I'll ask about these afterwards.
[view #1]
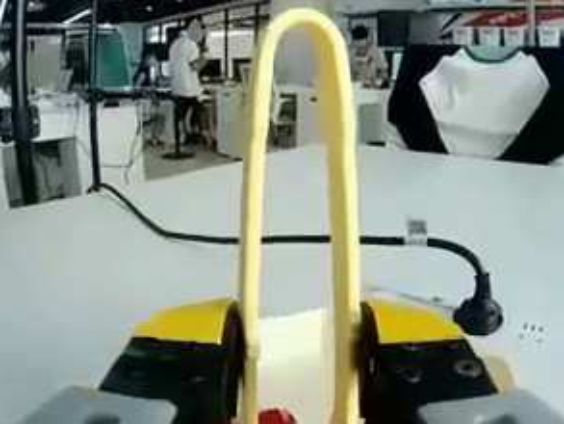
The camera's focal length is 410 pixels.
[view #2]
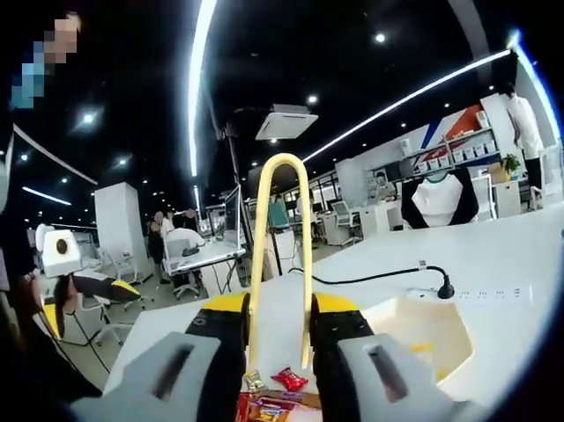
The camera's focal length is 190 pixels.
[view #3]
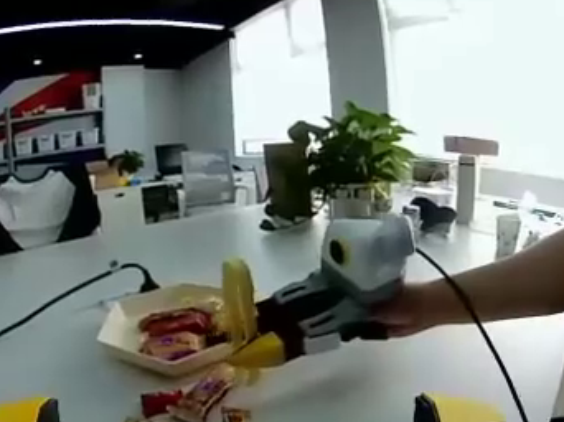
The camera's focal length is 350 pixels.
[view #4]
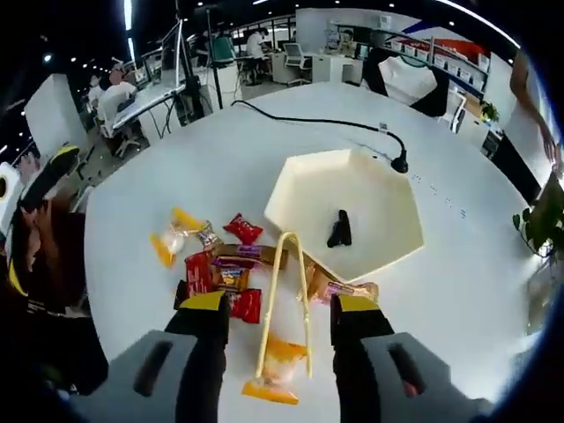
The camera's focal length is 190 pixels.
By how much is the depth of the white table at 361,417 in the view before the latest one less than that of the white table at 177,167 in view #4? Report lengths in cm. 6.6 cm.
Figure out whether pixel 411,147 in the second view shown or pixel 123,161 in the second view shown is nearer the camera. Pixel 123,161 in the second view shown.
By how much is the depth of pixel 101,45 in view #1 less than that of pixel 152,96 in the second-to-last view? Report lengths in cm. 337.3 cm.
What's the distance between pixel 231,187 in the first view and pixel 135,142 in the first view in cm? 141.8 cm.
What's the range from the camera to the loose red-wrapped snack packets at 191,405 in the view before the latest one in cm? 27.0 cm.
